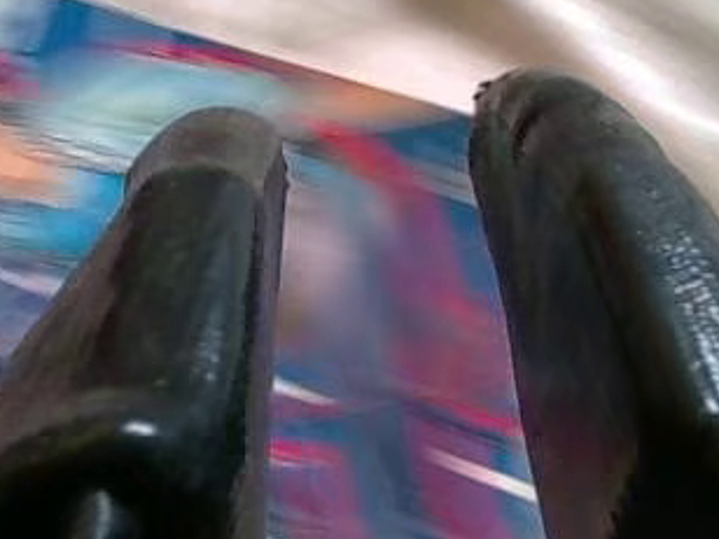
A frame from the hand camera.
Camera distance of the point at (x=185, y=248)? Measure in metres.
0.066 metres, roughly.
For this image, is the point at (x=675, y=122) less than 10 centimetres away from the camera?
No
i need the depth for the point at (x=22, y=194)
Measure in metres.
It's 0.228 metres away.
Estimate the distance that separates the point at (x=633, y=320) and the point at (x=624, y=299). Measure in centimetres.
About 0.2 centimetres, straight-line.
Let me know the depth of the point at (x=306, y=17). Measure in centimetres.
Somewhere near 25.7 centimetres.
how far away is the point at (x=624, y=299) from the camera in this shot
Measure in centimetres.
Its depth is about 6.3 centimetres.
